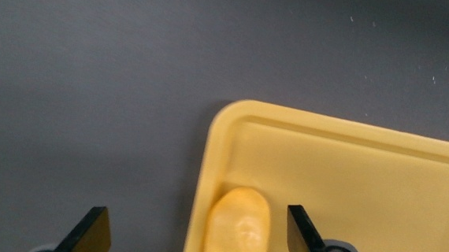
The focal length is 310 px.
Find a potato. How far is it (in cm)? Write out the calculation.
Position in the image: (236, 233)
Edge pixels: (205, 233), (269, 241)
Apparent size = √((269 − 205)² + (241 − 233)²) = 64 px
Real size ≈ 5.9 cm
Distance = focal length × real size / apparent size = 310 × 5.9 / 64 = 28.6 cm
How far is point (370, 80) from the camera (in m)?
0.307
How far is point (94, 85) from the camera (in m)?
0.308
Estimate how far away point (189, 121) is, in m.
0.312
